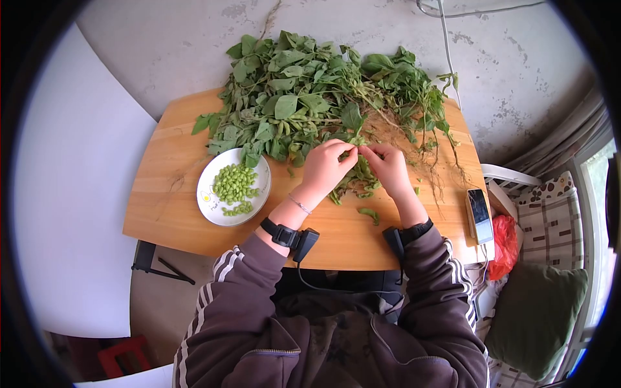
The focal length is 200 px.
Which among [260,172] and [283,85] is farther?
[260,172]

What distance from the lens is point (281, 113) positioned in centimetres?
43.7

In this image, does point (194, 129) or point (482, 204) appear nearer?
point (482, 204)

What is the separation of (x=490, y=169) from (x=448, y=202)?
44.1 centimetres

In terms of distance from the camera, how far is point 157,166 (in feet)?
1.624

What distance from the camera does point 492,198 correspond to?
65.4cm

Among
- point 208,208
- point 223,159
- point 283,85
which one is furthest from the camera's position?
point 223,159

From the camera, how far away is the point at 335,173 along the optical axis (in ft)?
1.189

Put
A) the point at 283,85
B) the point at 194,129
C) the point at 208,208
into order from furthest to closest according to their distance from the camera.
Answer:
the point at 194,129
the point at 208,208
the point at 283,85

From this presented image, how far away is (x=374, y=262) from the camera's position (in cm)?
40.4

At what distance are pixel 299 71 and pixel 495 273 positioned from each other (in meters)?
1.062

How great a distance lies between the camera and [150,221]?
44.7 centimetres

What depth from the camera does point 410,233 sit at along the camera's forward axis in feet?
1.163

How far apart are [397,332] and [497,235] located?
80.5cm

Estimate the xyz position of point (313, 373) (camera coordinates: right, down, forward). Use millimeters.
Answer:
(-7, 209, 178)

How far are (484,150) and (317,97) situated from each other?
1031mm

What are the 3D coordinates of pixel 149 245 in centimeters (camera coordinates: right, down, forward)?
(-94.3, 23.5, 78.6)

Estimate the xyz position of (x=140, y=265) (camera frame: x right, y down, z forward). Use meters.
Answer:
(-1.062, 0.373, 0.779)

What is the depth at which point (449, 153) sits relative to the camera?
0.471 m

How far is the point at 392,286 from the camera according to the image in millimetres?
537

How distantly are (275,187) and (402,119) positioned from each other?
1.318ft

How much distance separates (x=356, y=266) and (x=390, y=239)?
92 millimetres

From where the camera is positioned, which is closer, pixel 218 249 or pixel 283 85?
pixel 283 85
